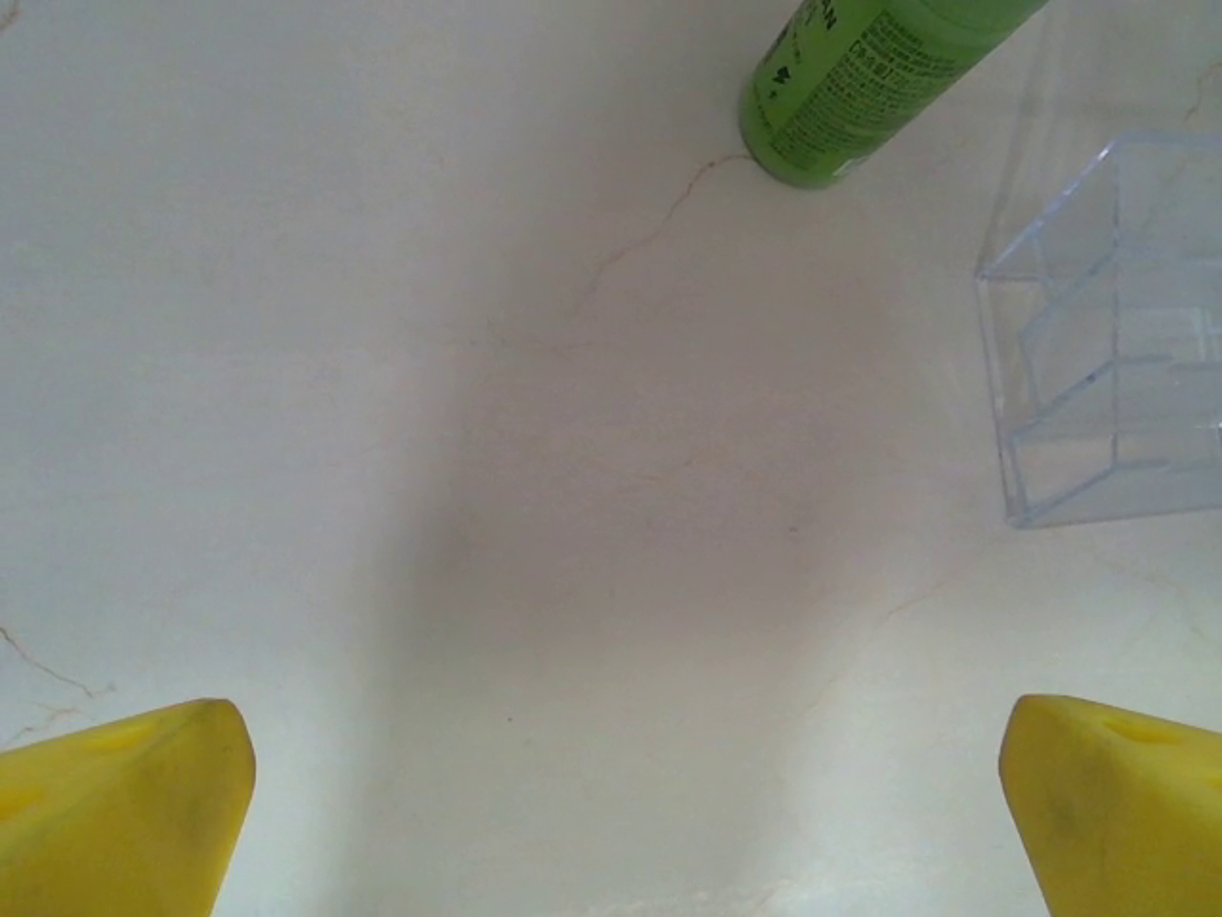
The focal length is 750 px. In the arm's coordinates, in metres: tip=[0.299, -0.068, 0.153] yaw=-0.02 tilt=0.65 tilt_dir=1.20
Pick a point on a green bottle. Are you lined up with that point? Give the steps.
Green bottle: at (879, 77)
Spot straight below the gripper: (510, 642)
Gap right in the picture ≈ 0.092 m
Gap up in the picture ≈ 0.153 m
Picture right, in the arm's axes = (cos(yaw), sin(yaw)) = (cos(-0.02), sin(-0.02)) = (1.000, -0.020)
Picture up, in the arm's axes = (-sin(yaw), cos(yaw)) = (0.020, 1.000)
Move = gap right × picture right + gap up × picture up = 0.092 × (1.000, -0.020) + 0.153 × (0.020, 1.000) = (0.095, 0.151) m
New position = tip + move = (0.299, -0.068) + (0.095, 0.151) = (0.394, 0.083) m
Length of the move = √(0.095² + 0.151²) = 0.178 m
Lined up (within 0.02 m)? 0.178 ≥ 0.02, so no
